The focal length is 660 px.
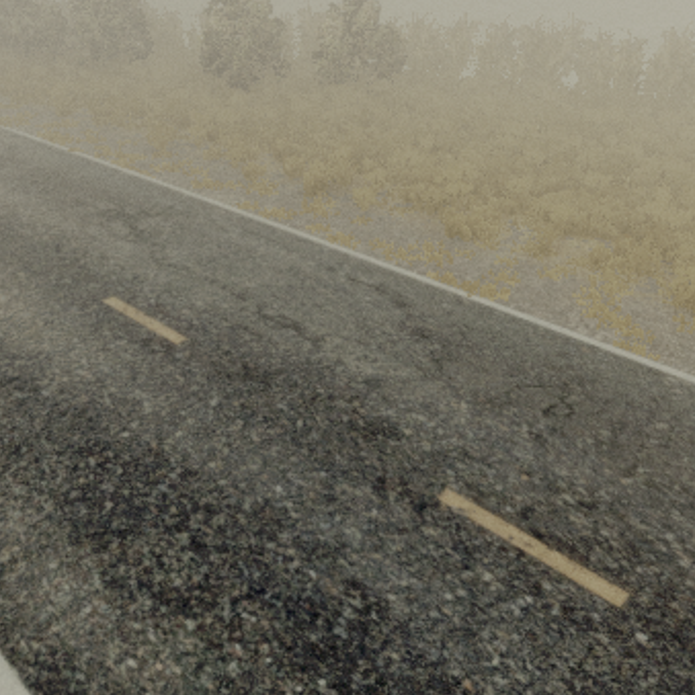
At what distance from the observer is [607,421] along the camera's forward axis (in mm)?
7155

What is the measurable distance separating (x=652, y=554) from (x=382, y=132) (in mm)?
13925

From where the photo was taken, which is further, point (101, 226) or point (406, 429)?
point (101, 226)

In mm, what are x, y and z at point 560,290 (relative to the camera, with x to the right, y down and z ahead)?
(3266, -877, 10129)

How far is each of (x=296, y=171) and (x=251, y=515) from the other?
10.2m

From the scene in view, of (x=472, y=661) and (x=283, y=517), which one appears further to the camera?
(x=283, y=517)

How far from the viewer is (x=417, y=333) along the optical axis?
342 inches

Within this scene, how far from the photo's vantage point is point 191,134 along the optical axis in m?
16.3

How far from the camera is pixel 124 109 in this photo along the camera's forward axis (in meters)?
19.1

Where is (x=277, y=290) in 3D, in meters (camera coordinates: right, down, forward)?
(-1.04, -0.84, 9.70)

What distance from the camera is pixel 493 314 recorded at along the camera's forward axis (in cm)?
919

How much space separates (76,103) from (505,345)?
17433 mm

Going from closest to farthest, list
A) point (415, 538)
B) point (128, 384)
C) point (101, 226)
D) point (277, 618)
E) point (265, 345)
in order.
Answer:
point (277, 618), point (415, 538), point (128, 384), point (265, 345), point (101, 226)

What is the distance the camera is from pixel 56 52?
2568 centimetres

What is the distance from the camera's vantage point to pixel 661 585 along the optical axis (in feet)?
17.6

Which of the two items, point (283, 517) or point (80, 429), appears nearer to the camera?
point (283, 517)

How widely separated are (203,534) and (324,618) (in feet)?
4.63

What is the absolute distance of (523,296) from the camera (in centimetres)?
998

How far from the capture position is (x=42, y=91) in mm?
21188

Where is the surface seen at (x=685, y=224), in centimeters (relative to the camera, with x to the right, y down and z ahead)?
(597, -217, 1171)

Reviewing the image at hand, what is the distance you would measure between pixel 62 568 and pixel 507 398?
4.86 m

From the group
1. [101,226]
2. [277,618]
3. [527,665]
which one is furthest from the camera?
[101,226]

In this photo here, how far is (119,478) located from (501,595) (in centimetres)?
378
